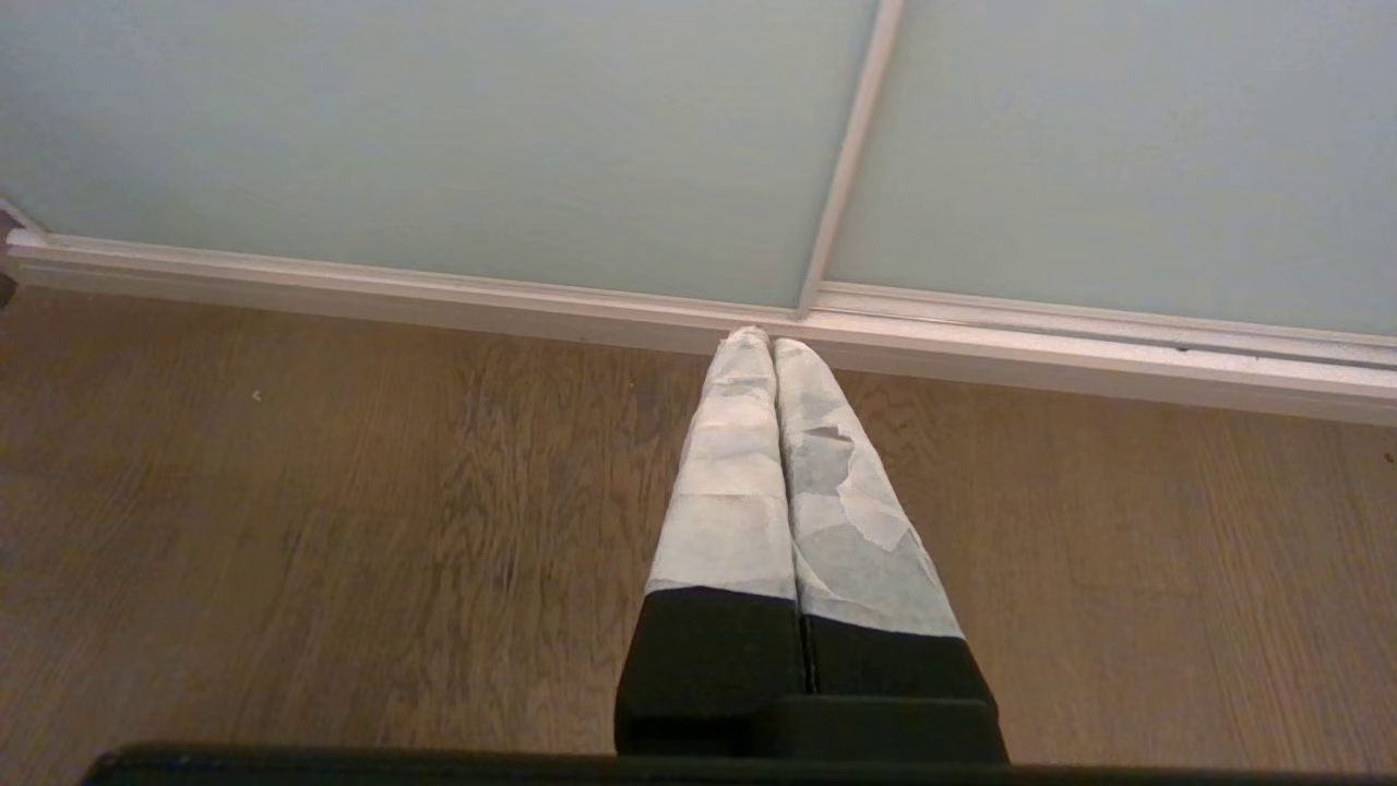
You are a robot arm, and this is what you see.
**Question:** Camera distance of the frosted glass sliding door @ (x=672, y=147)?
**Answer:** around 54.7 centimetres

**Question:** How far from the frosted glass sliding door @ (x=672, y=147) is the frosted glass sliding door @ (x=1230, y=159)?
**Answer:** around 41.1 centimetres

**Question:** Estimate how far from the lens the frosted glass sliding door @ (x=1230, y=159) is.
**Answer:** around 50.6 centimetres

